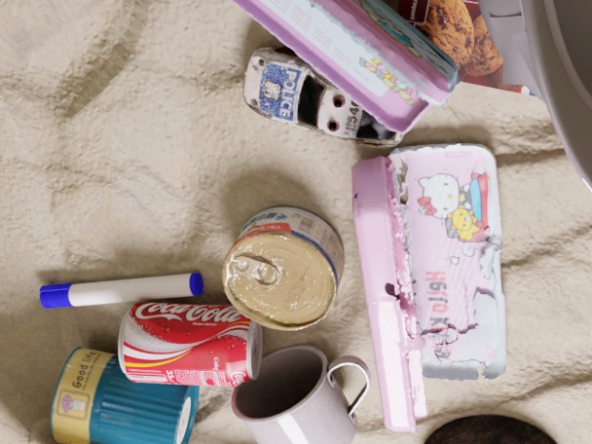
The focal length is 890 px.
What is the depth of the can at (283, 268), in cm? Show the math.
Opposite edges: (283, 206), (283, 330)
Actual span: about 9.2 cm
Apparent span = 330 - 206 = 124 px
Depth = focal length * actual span / apparent span = 890 * 9.2 / 124 = 66.0 cm
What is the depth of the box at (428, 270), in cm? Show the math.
Opposite edges: (383, 157), (412, 431)
Actual span: about 19.3 cm
Apparent span = sqrt((412 - 383)^2 + (431 - 157)^2) = 276 px
Depth = focal length * actual span / apparent span = 890 * 19.3 / 276 = 62.2 cm
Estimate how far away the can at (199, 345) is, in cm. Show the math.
Opposite edges: (118, 340), (262, 348)
Actual span: about 11.4 cm
Apparent span = sqrt((262 - 118)^2 + (348 - 340)^2) = 144 px
Depth = focal length * actual span / apparent span = 890 * 11.4 / 144 = 70.5 cm
